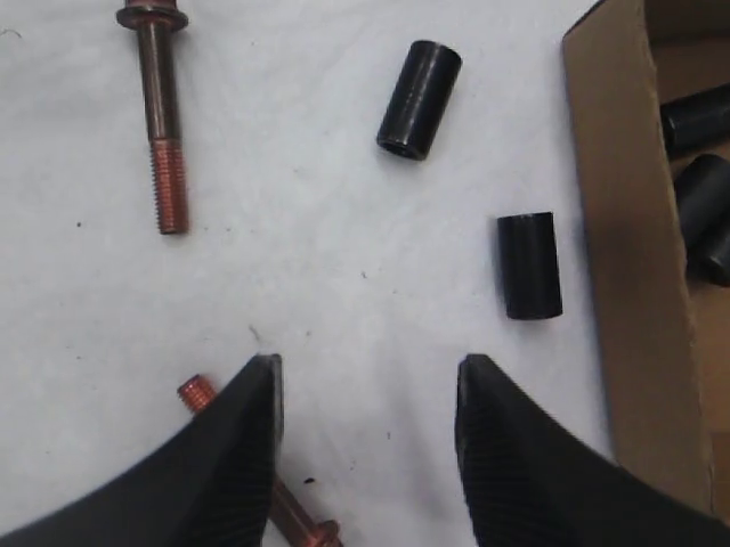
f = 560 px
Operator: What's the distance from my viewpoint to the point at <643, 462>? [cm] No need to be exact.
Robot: Estimated at 18 cm.
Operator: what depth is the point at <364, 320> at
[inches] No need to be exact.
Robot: It's 7 in away.
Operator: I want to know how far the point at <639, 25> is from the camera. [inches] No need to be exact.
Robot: That's 6 in.
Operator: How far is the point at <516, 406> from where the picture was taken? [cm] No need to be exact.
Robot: The camera is 9 cm from the point at <516, 406>.
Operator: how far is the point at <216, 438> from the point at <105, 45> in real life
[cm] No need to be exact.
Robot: About 15 cm apart.
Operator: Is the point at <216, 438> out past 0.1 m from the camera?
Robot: no
